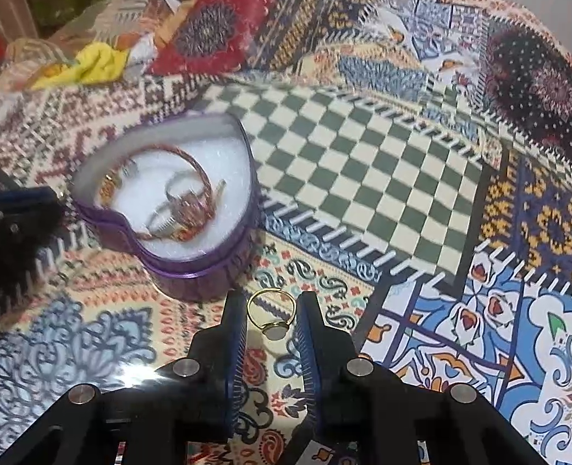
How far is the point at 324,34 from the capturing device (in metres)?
0.424

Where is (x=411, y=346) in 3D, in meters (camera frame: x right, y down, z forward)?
(0.060, 0.055, 0.148)

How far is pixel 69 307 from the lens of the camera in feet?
0.467

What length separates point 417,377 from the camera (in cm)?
13.9

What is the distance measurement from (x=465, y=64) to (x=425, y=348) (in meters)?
0.461

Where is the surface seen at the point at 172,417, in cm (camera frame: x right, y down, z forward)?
(-2.4, 4.0, 6.2)

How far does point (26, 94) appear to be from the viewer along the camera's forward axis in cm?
26.9

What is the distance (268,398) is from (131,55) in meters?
0.641

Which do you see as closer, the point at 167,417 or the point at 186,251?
the point at 167,417

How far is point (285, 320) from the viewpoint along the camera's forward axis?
0.157m

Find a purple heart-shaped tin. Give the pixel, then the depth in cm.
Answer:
(200,277), 14.1 cm

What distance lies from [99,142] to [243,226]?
0.519 feet

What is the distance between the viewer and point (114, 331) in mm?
140

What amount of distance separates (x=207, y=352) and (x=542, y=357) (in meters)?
0.179

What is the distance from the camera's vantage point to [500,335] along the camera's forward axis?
15.1cm

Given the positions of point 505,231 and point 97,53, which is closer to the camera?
point 505,231

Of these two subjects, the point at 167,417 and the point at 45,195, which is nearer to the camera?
the point at 167,417

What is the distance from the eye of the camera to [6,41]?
3.515 feet
